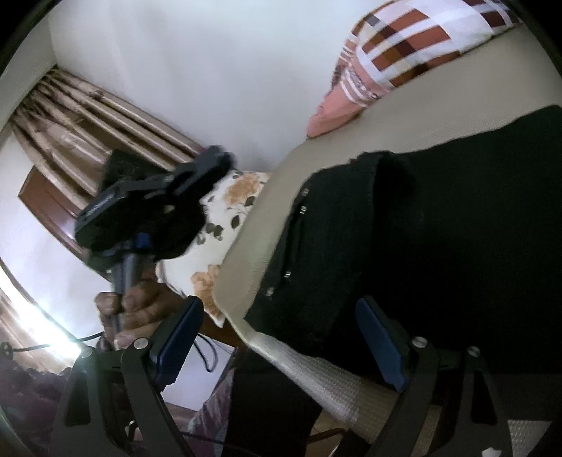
Q: What is the depth value of the pants at (439, 228)?
A: About 12.9 centimetres.
Q: Tell me the distance between the pants at (439, 228) and the floral pillow at (224, 225).
A: About 75.1 centimetres.
Q: how much deeper in the frame is the floral pillow at (224, 225) than point (102, 233)
A: About 67.1 centimetres.
Q: distance from camera to point (217, 332)?
A: About 115.8 centimetres.
Q: What distance is there between point (102, 233) and point (217, 332)?
A: About 118.4 centimetres.
Q: Given point (353, 88) and point (416, 105), return the one closer to the camera.
A: Point (416, 105).
